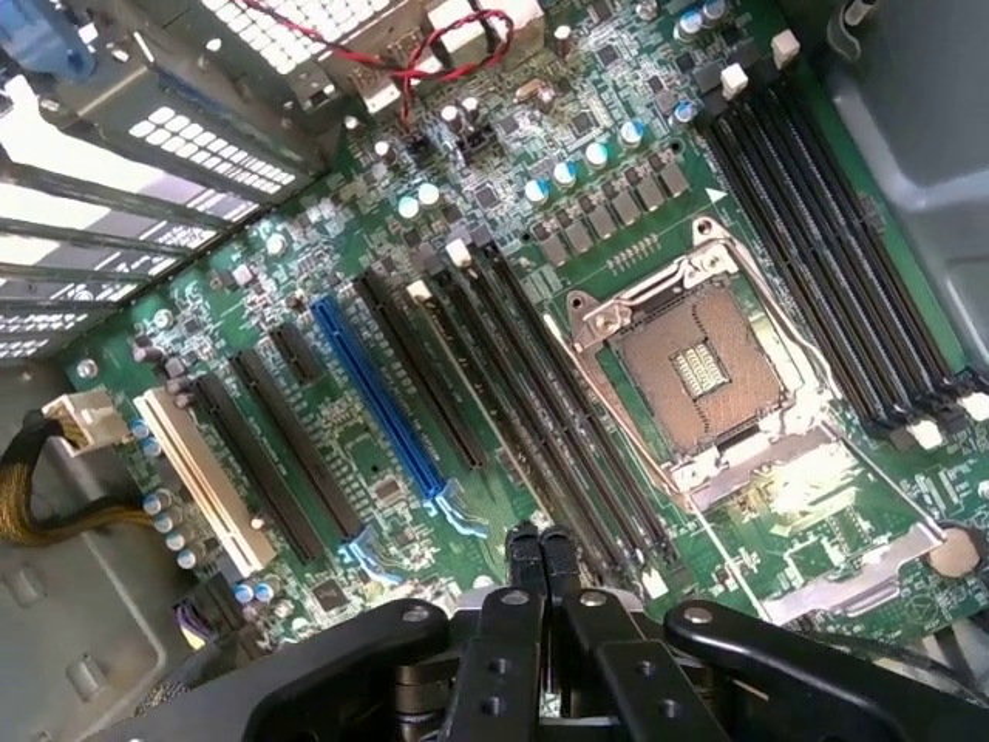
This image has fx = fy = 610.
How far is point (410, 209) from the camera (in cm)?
23.4
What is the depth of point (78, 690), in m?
0.203
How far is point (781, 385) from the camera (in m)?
0.236
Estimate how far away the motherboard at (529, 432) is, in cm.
24.5
